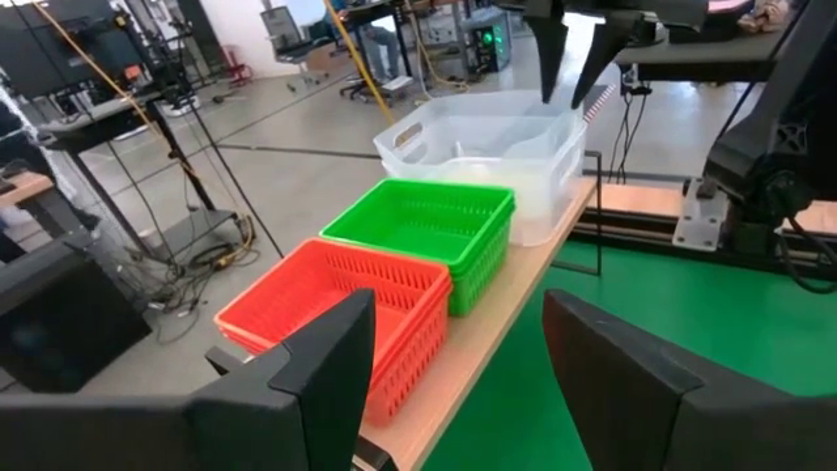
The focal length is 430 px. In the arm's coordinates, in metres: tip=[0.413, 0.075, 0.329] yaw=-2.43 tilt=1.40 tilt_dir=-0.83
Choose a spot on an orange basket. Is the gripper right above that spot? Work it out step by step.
Orange basket: at (327, 268)
Spot straight below the gripper: below the picture
Error right in the picture ≈ -0.124 m
Error up in the picture ≈ 0.235 m
Picture right, in the arm's axes = (cos(yaw), sin(yaw)) = (cos(-2.43), sin(-2.43)) = (-0.757, -0.653)
Picture up, in the arm's axes = (-sin(yaw), cos(yaw)) = (0.653, -0.757)
Move = error right × picture right + error up × picture up = -0.124 × (-0.757, -0.653) + 0.235 × (0.653, -0.757) = (0.247, -0.097) m
Goal = tip + move = (0.413, 0.075) + (0.247, -0.097) = (0.660, -0.022) m
Distance to move = √(0.247² + (-0.097)²) = 0.265 m
Lined up (within 0.02 m)? 0.265 ≥ 0.02, so no
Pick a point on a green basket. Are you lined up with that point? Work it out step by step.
Green basket: at (434, 221)
Spot straight below the gripper: below the picture
Error right in the picture ≈ -0.024 m
Error up in the picture ≈ 0.295 m
Picture right, in the arm's axes = (cos(yaw), sin(yaw)) = (cos(-2.43), sin(-2.43)) = (-0.757, -0.653)
Picture up, in the arm's axes = (-sin(yaw), cos(yaw)) = (0.653, -0.757)
Move = error right × picture right + error up × picture up = -0.024 × (-0.757, -0.653) + 0.295 × (0.653, -0.757) = (0.211, -0.208) m
Goal = tip + move = (0.413, 0.075) + (0.211, -0.208) = (0.624, -0.133) m
Distance to move = √(0.211² + (-0.208)²) = 0.296 m
Lined up (within 0.02 m)? 0.296 ≥ 0.02, so no
